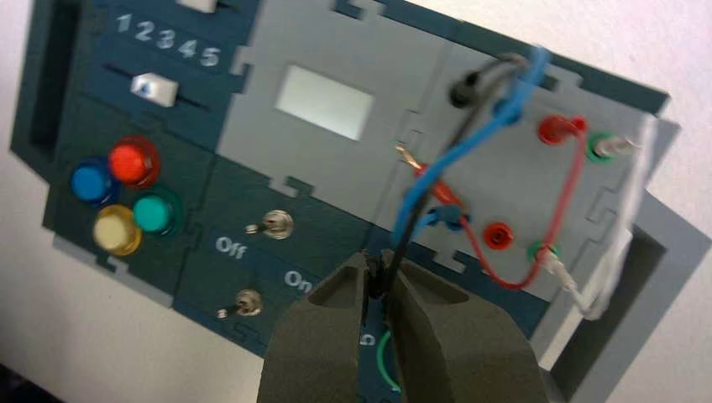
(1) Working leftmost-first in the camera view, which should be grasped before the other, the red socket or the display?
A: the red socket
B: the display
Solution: B
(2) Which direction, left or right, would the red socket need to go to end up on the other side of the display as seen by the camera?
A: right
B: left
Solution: B
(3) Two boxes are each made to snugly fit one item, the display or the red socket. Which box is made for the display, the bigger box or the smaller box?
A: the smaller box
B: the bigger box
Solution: B
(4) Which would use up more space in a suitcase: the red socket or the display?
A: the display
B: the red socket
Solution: A
